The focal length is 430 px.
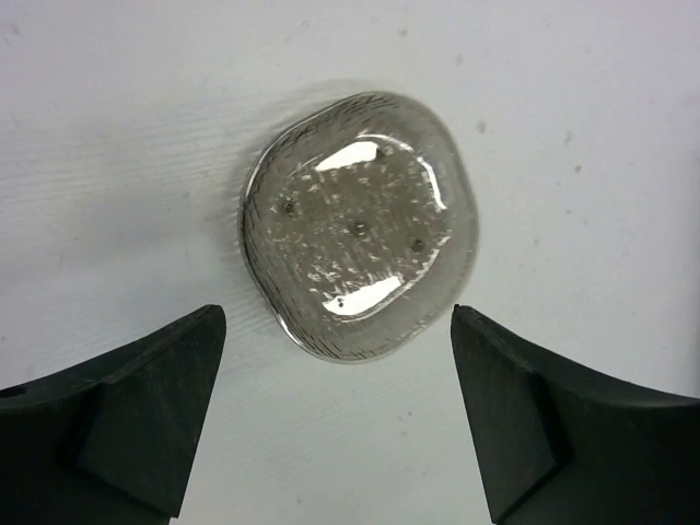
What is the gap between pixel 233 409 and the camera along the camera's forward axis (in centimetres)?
24.7

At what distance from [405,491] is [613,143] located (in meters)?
0.327

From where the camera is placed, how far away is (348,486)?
11.68 inches

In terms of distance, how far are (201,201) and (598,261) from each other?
33.4 centimetres

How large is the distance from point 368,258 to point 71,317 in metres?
0.156

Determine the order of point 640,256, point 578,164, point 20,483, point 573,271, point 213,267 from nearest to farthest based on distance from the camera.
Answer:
point 20,483 → point 213,267 → point 578,164 → point 573,271 → point 640,256

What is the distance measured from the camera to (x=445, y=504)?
0.345 m

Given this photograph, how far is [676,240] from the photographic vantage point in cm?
42.3

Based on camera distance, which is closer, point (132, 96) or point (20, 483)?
point (20, 483)

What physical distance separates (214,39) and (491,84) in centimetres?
17.9

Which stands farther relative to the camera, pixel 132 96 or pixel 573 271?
pixel 573 271

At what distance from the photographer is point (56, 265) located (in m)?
0.195

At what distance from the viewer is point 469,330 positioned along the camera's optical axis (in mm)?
126

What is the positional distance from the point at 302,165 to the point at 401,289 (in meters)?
0.108

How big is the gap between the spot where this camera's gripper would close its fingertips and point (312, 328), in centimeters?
9.9

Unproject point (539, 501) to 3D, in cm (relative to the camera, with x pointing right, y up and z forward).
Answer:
(3.6, -4.5, 8.1)

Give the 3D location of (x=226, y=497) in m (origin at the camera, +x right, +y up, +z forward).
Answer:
(-0.076, -0.139, 0.257)

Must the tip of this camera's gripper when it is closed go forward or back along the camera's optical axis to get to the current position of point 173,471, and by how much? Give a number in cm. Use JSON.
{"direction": "back", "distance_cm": 4.1}

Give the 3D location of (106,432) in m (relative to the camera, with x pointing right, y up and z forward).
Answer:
(-0.047, -0.031, 0.080)

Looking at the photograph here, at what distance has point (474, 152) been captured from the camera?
0.950ft

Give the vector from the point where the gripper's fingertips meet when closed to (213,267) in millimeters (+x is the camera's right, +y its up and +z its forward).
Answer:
(-68, 17, 77)

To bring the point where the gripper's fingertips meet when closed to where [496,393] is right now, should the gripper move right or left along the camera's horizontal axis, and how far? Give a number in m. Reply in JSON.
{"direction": "right", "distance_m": 0.041}

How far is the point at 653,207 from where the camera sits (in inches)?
15.55

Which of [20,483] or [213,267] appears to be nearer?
[20,483]

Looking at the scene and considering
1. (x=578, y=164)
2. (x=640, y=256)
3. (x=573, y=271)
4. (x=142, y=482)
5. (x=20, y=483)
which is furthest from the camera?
(x=640, y=256)

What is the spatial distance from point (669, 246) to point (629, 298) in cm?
7.2

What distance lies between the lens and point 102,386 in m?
0.079
